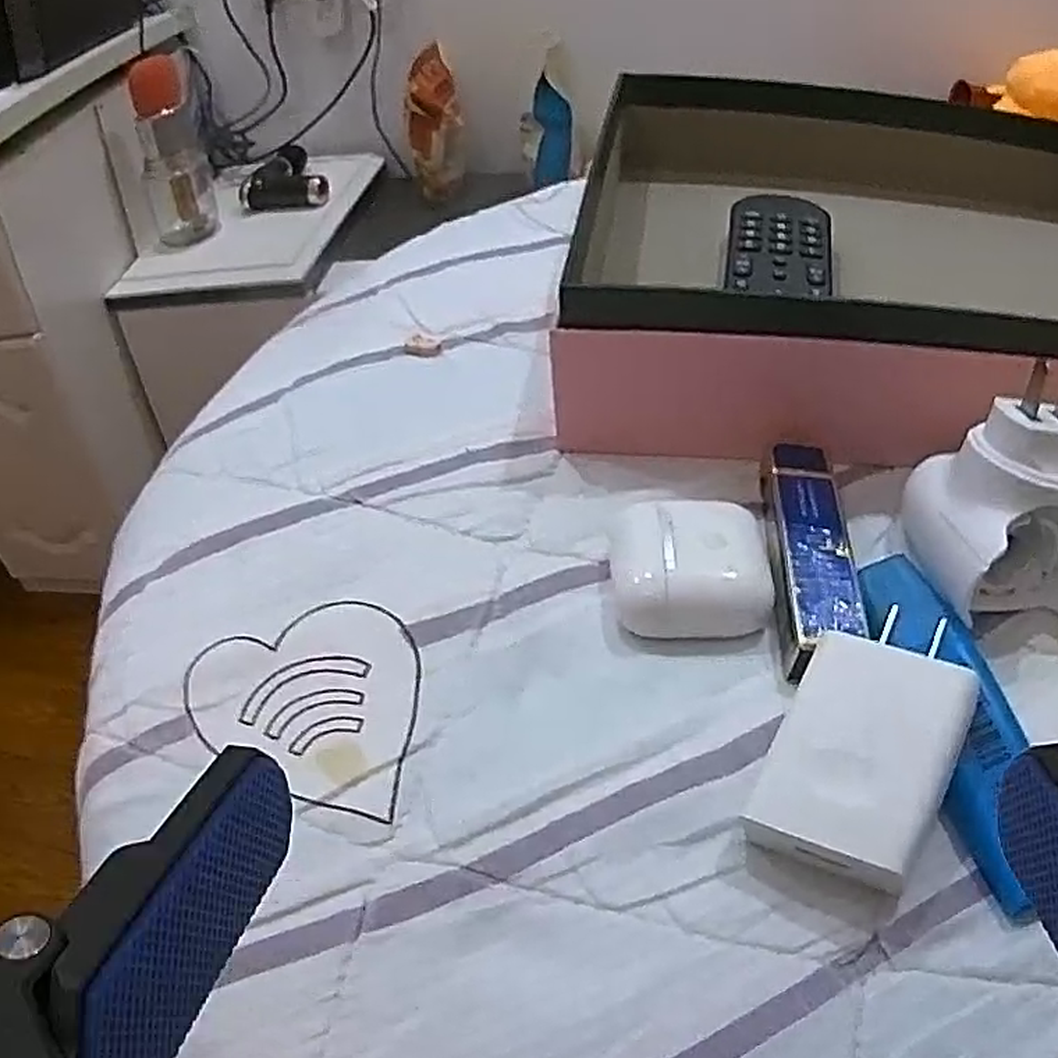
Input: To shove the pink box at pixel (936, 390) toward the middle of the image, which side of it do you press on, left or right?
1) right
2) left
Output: 1
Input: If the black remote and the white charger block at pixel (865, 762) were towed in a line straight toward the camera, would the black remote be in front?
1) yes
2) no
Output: 2
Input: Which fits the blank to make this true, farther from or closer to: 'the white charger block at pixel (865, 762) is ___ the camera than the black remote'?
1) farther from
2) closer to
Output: 2
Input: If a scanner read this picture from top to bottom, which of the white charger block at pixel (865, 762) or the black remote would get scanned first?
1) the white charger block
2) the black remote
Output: 2
